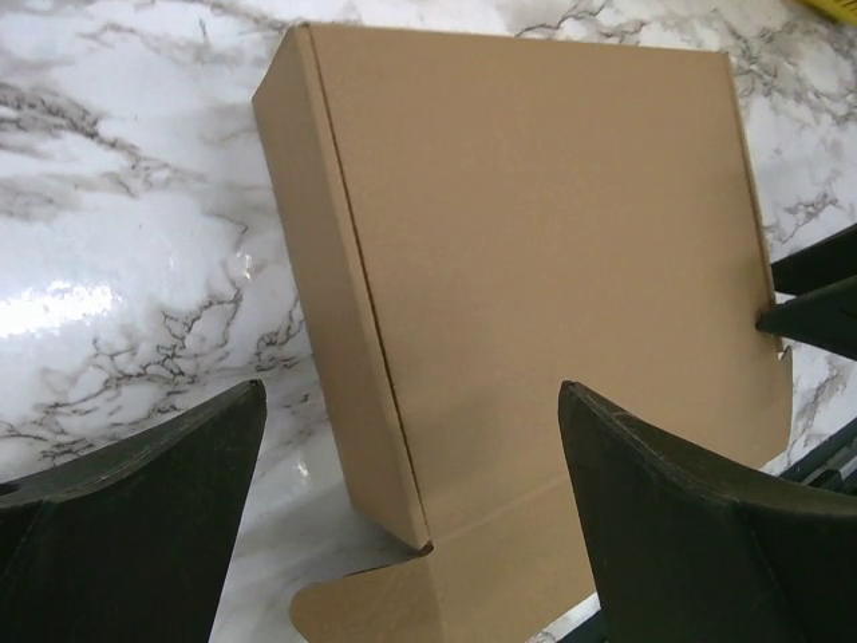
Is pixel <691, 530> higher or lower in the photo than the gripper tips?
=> Lower
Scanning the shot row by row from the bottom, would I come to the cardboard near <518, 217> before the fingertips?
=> No
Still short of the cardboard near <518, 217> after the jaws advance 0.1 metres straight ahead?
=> No
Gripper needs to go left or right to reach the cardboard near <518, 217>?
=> Right
